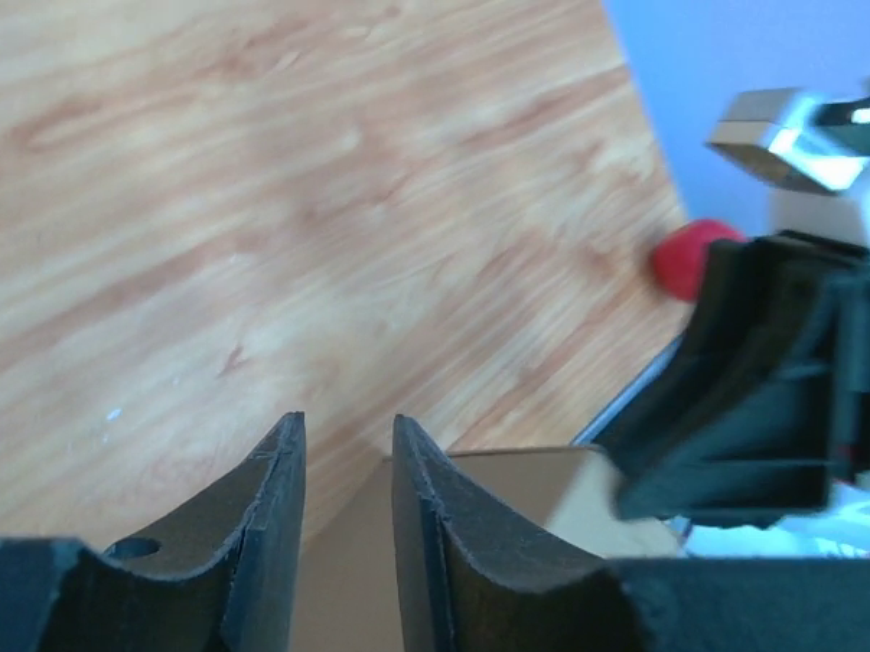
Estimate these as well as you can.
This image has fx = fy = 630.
Looking at the image, how far left or right of the fingertips is the brown cardboard box near x=551, y=482? No need to be exact.
0.09 m right, approximately.
Project the fingertip-to-brown cardboard box near x=551, y=482 vector onto the approach axis: how long is it? No need to be exact.
Around 0.04 m forward.
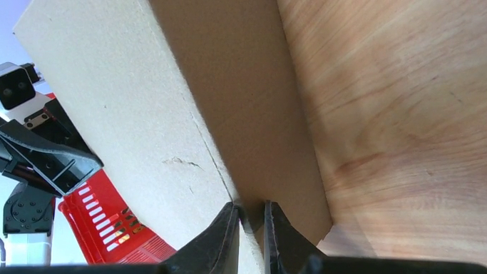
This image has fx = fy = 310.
Looking at the image, how far left or right of the fingertips is the brown cardboard box near x=167, y=70? No need to be exact.
0.03 m left, approximately.
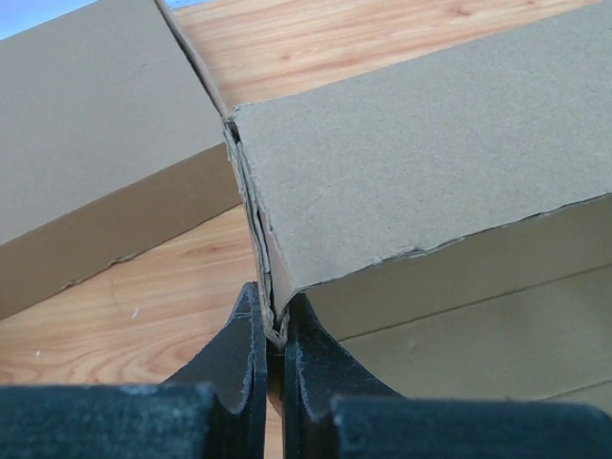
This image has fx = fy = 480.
Looking at the image, how far left or right of the fingertips is the box near x=12, y=169? No need to be exact.
0.16 m left, approximately.
